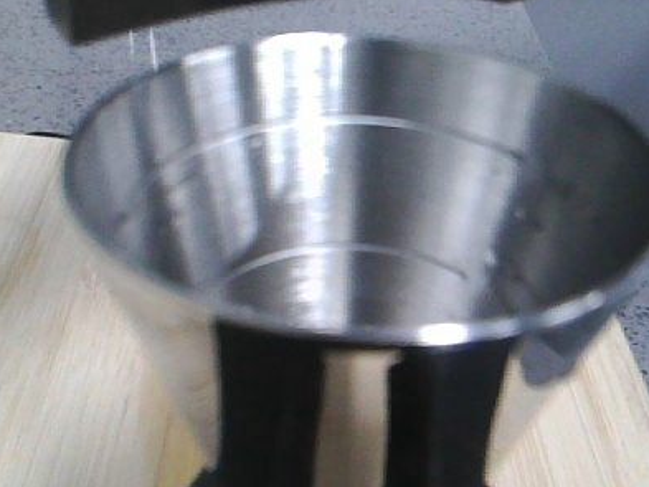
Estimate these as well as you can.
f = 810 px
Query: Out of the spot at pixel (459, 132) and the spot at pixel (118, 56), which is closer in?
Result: the spot at pixel (459, 132)
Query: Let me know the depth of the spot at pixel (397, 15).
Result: 45.7 cm
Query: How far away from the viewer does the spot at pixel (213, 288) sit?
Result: 12.5 cm
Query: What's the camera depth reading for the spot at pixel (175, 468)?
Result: 18.7 cm
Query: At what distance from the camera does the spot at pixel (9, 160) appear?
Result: 26.8 cm
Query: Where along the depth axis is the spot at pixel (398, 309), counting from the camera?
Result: 13.4 cm
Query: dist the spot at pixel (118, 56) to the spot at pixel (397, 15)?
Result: 16.5 cm
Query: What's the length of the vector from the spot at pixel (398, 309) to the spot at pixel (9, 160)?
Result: 18.0 cm
